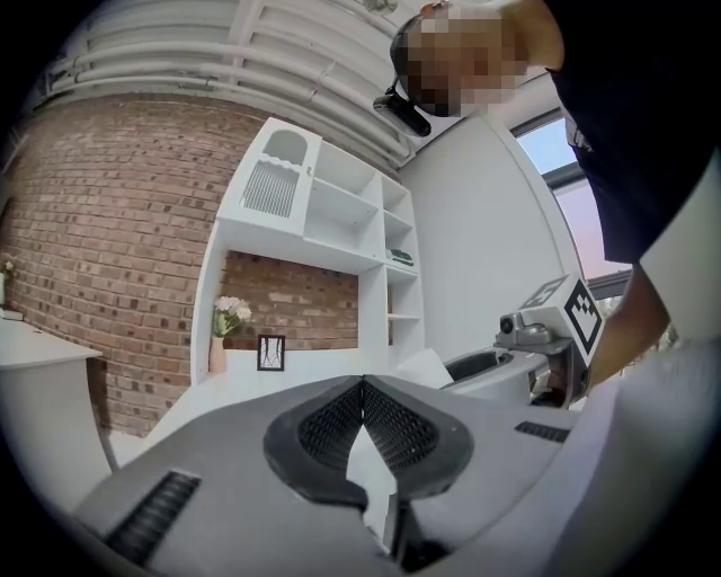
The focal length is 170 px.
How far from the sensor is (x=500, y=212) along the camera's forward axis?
2.976 ft

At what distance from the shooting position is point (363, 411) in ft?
0.31

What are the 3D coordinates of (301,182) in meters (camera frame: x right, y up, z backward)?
(-0.266, 0.462, -0.642)

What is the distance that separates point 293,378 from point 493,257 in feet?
4.38

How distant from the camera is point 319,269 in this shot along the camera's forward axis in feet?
3.25

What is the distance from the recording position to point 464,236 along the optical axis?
111.3 centimetres

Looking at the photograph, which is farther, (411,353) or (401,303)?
(401,303)

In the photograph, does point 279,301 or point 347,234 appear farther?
point 347,234

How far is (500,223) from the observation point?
2.978 ft

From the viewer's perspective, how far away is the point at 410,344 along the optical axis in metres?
1.01

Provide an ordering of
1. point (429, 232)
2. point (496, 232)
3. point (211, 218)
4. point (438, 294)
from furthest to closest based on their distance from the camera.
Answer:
point (429, 232) > point (438, 294) > point (496, 232) > point (211, 218)

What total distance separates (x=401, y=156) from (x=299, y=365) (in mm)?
1989

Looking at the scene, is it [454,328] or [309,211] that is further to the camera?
[454,328]

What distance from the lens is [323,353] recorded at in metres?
0.81

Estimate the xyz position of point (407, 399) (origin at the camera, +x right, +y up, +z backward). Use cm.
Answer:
(2.1, -5.2, -7.0)

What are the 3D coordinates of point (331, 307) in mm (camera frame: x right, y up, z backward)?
(-185, -110, -994)

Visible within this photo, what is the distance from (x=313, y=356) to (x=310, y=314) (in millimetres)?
235

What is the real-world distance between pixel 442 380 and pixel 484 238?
1227 millimetres

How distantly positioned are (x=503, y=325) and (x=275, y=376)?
2.641 feet

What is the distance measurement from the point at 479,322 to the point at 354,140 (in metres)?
1.91

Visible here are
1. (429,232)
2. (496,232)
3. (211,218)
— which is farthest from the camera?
(429,232)

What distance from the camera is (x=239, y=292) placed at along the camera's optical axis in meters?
0.71

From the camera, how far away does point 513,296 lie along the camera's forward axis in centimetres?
81.3
